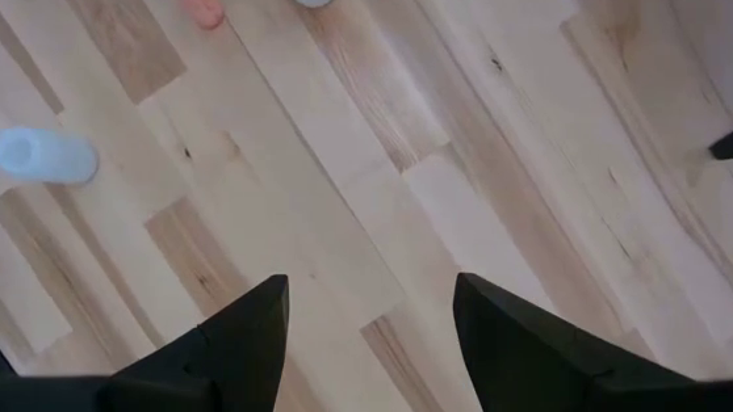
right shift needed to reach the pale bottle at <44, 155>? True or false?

False.

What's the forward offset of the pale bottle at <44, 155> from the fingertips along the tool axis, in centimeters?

The forward offset of the pale bottle at <44, 155> from the gripper's fingertips along the gripper's pointing direction is 15.3 cm.

